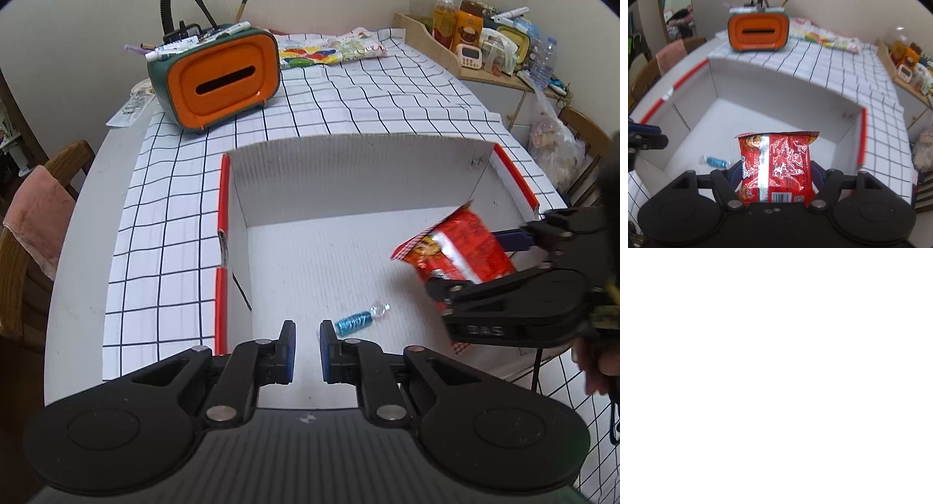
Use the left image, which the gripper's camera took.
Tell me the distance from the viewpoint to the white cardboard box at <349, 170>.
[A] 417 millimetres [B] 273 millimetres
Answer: [B]
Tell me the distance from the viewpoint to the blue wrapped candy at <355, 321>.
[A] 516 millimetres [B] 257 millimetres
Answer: [B]
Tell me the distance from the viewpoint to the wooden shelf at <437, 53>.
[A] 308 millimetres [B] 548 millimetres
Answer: [B]
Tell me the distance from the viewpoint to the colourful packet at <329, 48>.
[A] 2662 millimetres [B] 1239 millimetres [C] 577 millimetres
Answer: [C]
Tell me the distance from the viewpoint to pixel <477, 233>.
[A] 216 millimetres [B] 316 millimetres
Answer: [A]
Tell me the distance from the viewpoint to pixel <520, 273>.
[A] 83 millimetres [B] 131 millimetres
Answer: [B]
